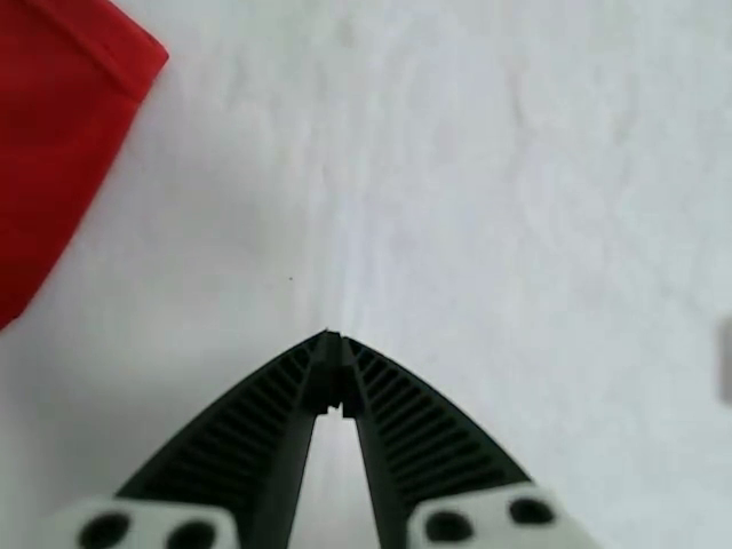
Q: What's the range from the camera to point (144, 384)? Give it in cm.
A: 17.1 cm
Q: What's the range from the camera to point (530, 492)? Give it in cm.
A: 7.8 cm
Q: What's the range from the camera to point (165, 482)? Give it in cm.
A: 8.2 cm
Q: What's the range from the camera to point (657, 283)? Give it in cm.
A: 15.1 cm
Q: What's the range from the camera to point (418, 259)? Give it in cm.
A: 15.4 cm
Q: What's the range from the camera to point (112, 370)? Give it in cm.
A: 17.1 cm
